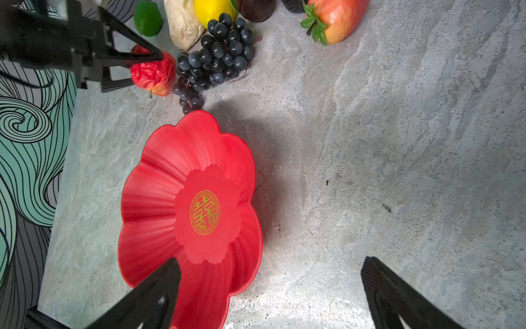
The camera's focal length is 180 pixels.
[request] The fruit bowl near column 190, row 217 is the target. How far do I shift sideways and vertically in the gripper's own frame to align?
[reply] Left: 121 mm, then down: 110 mm
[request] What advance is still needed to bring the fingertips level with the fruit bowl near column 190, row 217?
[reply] 156 mm
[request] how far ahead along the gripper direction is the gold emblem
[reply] 159 mm
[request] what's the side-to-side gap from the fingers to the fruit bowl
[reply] Left: 121 mm
